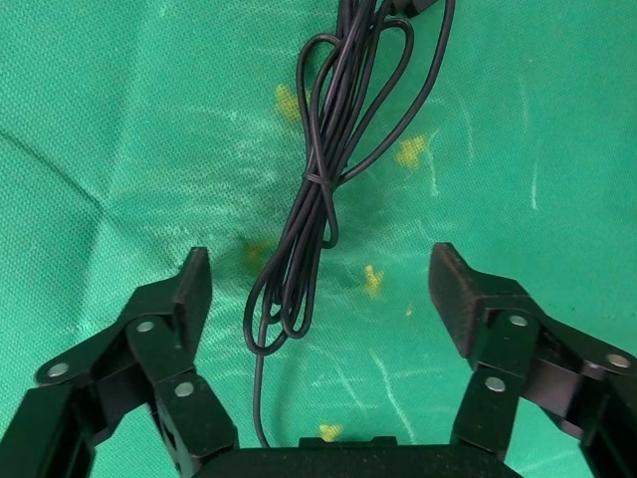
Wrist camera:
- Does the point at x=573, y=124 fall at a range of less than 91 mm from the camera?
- No
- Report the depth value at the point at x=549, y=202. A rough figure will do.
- ~218 mm
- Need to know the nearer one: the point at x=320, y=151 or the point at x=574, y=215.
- The point at x=320, y=151
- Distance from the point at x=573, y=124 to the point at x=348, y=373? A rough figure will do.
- ~158 mm
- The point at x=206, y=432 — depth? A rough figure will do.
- ~76 mm
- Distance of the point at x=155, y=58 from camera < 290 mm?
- Yes
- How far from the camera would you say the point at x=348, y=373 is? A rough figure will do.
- ~205 mm
